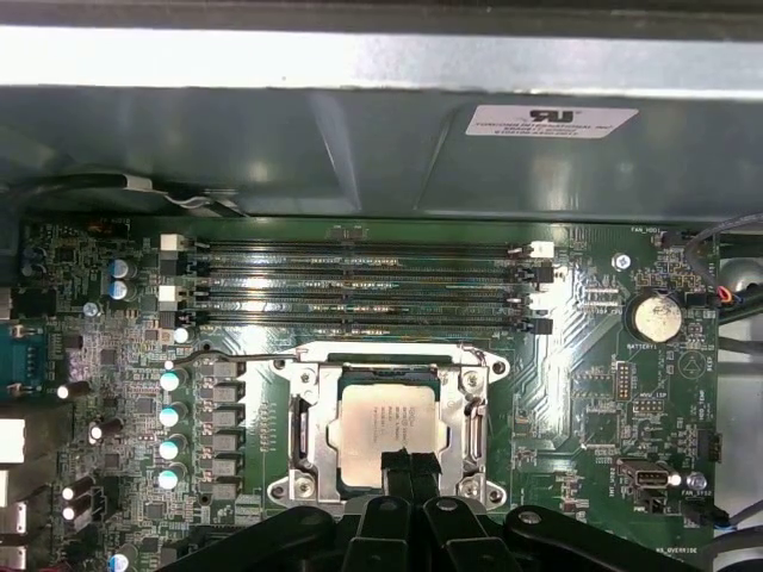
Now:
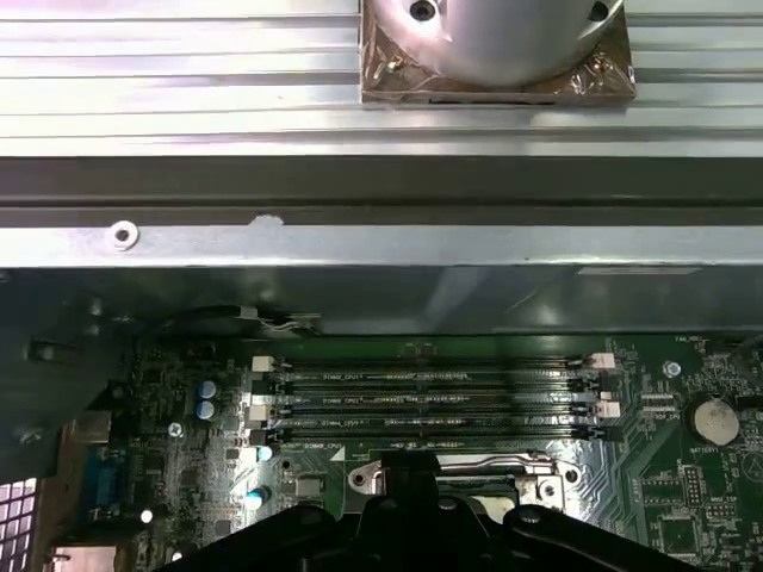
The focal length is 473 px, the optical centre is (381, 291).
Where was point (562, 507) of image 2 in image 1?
[485, 398]
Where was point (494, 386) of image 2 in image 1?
[425, 273]
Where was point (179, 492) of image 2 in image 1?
[99, 371]
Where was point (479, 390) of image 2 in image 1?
[410, 277]
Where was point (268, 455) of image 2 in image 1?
[185, 337]
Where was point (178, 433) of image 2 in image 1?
[94, 313]
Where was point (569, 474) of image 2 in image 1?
[496, 366]
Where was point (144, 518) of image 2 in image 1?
[60, 394]
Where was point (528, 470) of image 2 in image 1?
[454, 360]
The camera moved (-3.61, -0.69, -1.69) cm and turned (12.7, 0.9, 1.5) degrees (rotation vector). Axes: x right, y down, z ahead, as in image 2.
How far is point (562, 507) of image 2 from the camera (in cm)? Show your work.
Same point in image 1: (485, 398)
Lens distortion: small
Without the rotation = (485, 398) rotated by (-12.7, -0.9, -1.5) degrees = (490, 512)
Parallax in x = 490 − 562 = -72 px
Pixels from centre = 490 − 381 = 109 px
Depth = (focal length × move right − pixels from centre × move ahead) ÷ parallax = (473 × (-3.61) − 109 × (-1.69)) ÷ (-72) = (-1707.53 − (-184.21)) ÷ (-72) = -1523.32 ÷ (-72) = 21.2 cm
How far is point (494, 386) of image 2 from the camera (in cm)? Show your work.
Same point in image 1: (425, 273)
Lens distortion: small
Without the rotation = (425, 273) rotated by (-12.7, -0.9, -1.5) degrees = (419, 378)
Parallax in x = 419 − 494 = -75 px
Pixels from centre = 419 − 381 = 38 px
Depth = (focal length × move right − pixels from centre × move ahead) ÷ parallax = (473 × (-3.61) − 38 × (-1.69)) ÷ (-75) = (-1707.53 − (-64.22)) ÷ (-75) = -1643.31 ÷ (-75) = 21.9 cm
